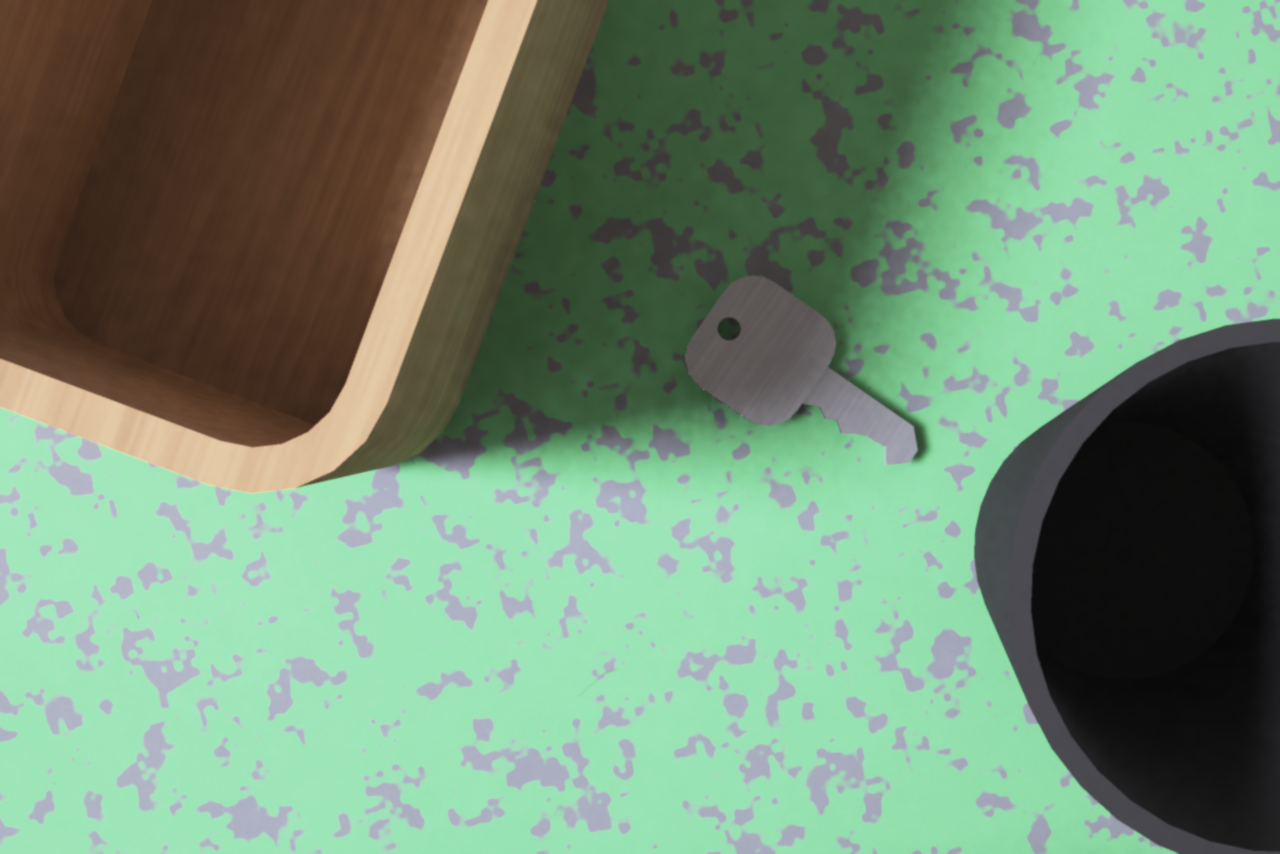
[INFO] additional distance the key at (786, 367) beyond point (1269, 364): 6 cm
[INFO] the cup at (1153, 589) distance from lens: 30 cm
[INFO] the key at (786, 367) distance from the cup at (1153, 589): 7 cm
[INFO] point (263, 674) z-depth: 30 cm
